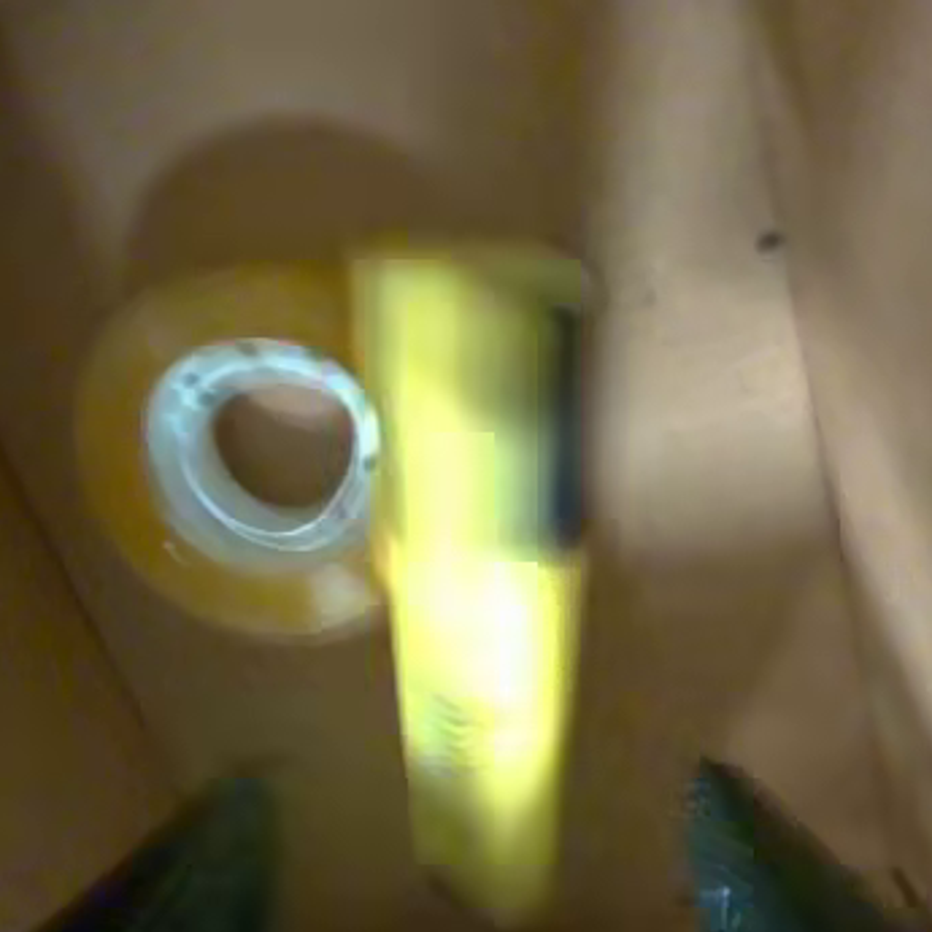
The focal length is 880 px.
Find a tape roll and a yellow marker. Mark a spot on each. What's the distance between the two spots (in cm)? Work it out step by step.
Tape roll: at (239, 333), depth ≈ 12.8 cm
Yellow marker: at (468, 312), depth ≈ 11.1 cm
Gap in the image plane ≈ 3.4 cm
Depth gap = 12.8 − 11.1 = 1.7 cm
Total distance = √(gap in the image plane² + depth gap²) = √(3.4² + 1.7²) = 3.8 cm
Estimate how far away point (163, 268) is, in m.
0.136
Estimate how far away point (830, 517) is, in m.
0.145
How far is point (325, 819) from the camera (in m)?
0.171
